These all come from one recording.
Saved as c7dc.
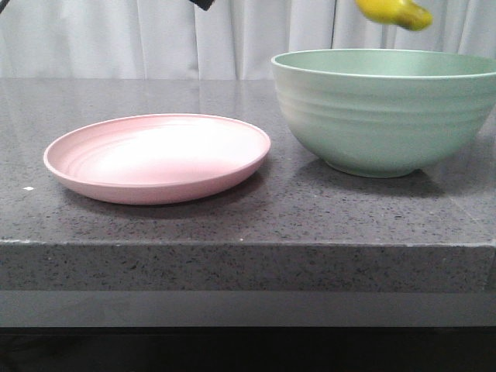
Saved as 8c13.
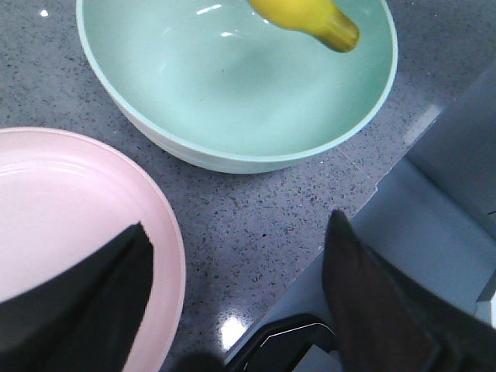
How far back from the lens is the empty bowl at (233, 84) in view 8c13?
About 30.7cm

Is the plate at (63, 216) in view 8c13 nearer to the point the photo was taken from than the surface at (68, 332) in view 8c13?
No

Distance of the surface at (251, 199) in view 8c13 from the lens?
About 28.6cm

